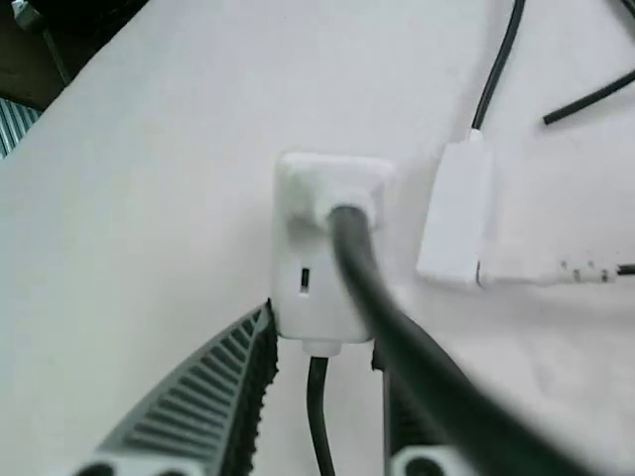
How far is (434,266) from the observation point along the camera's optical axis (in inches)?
5.95

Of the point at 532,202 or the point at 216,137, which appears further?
the point at 216,137

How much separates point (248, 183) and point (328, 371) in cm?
9.6

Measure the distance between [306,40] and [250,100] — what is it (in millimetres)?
39

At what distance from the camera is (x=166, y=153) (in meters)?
0.241

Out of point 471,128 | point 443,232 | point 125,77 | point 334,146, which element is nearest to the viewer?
point 443,232

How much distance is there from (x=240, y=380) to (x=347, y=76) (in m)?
0.154

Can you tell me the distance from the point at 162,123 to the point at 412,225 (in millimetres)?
149

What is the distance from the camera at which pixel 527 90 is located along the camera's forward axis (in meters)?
0.173

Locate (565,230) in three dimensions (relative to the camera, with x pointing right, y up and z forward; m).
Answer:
(0.089, 0.003, 0.162)

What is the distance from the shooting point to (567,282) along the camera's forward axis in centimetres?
16.0

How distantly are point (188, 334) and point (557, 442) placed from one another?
16.2 centimetres

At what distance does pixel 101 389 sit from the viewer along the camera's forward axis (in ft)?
0.781

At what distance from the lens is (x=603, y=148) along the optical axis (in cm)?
16.1

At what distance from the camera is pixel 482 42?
18.2cm

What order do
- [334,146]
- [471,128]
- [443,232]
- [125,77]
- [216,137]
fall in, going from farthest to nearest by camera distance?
[125,77]
[216,137]
[334,146]
[471,128]
[443,232]

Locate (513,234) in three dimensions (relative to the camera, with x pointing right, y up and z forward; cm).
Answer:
(7.3, 0.2, 16.9)

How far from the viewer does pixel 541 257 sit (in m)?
0.164

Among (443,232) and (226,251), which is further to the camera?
(226,251)

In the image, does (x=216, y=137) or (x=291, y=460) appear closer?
(x=291, y=460)

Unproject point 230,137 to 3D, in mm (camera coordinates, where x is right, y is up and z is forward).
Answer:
(-44, 51, 226)

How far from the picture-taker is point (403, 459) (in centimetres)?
7.5

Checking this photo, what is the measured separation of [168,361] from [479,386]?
14.6cm
